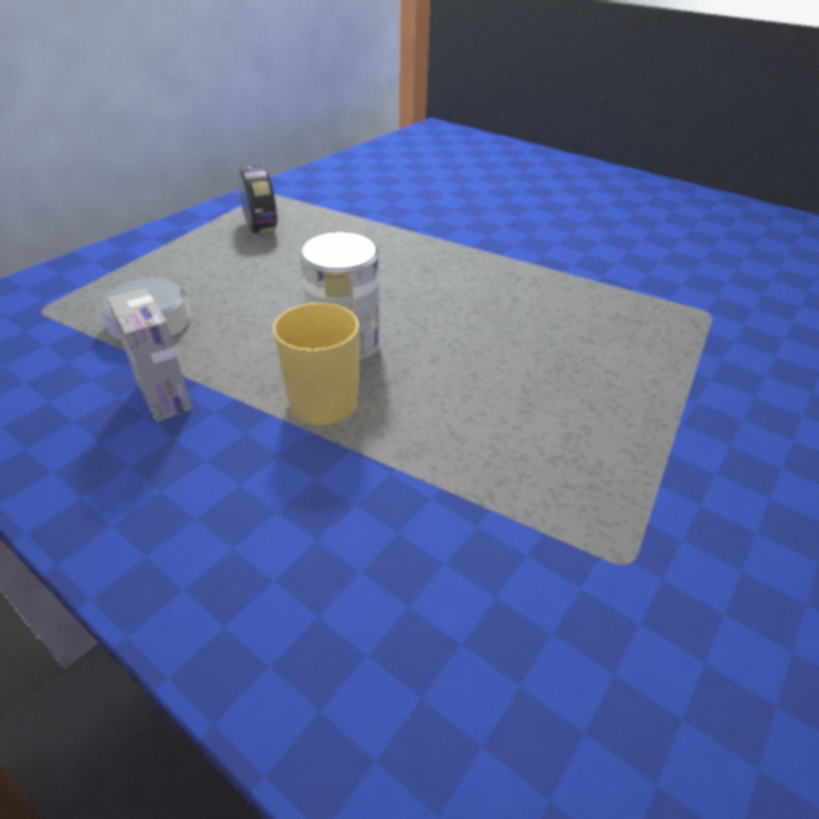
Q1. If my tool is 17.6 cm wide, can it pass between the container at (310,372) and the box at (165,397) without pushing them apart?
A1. no

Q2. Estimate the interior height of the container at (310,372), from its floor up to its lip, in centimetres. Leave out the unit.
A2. 8.1

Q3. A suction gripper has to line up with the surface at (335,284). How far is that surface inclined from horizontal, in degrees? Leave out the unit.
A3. 90

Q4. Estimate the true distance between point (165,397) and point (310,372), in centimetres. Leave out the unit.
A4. 13.8

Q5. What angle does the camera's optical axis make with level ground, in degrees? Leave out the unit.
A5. 42

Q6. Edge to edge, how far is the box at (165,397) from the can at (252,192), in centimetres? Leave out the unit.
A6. 28.1

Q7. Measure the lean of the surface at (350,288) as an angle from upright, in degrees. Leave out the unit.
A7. 0

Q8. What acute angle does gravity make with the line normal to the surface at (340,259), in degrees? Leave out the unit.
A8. 1

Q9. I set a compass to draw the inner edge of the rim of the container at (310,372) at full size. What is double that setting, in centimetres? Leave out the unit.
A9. 6.9

